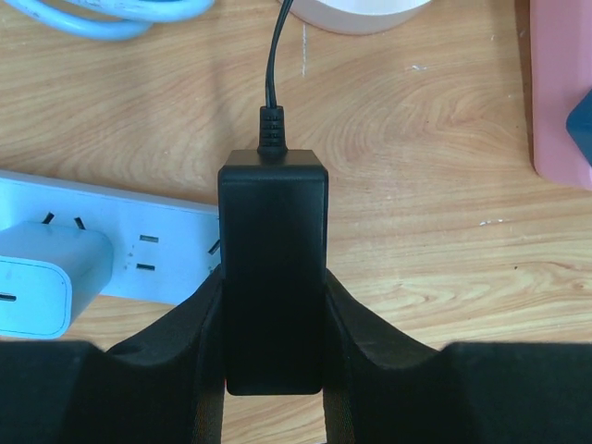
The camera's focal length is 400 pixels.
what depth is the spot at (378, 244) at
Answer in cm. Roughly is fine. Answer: 21 centimeters.
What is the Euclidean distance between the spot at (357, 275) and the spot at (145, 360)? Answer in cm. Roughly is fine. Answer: 16 centimeters.
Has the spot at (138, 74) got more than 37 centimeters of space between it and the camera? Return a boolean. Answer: False
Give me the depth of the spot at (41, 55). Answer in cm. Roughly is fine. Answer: 17 centimeters.
